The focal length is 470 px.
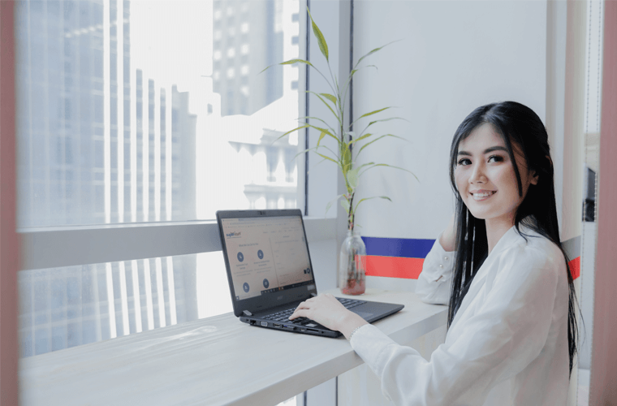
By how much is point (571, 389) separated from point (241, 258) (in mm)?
1405

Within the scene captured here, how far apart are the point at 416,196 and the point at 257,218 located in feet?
2.31

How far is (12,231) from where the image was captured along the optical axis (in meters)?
0.34

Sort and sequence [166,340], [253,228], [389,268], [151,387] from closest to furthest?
[151,387] → [166,340] → [253,228] → [389,268]

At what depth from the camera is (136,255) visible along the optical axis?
1105mm

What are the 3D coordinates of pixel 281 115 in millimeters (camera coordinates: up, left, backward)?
(349, 109, -1876)

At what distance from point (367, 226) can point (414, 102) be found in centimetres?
52

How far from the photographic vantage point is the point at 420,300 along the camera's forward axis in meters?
1.58

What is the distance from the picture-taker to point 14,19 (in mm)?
325

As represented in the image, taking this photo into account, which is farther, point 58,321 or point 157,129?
point 157,129

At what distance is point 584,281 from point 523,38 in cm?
185

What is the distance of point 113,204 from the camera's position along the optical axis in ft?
4.16

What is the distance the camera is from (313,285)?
153 cm

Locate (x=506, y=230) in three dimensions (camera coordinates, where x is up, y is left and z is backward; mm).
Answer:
(-68, -492, -1165)

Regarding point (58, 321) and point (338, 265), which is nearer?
point (58, 321)

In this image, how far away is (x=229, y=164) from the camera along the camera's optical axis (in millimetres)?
1641

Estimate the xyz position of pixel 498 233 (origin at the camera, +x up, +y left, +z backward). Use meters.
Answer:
(-0.08, -0.48, -1.18)

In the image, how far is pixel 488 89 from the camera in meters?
1.67

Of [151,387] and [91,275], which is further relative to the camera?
[91,275]

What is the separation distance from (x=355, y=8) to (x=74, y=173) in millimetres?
1322

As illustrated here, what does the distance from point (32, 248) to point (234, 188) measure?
2.70 ft

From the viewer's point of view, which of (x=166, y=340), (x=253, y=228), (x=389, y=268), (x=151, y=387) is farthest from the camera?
(x=389, y=268)

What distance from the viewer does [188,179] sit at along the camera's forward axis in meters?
1.49
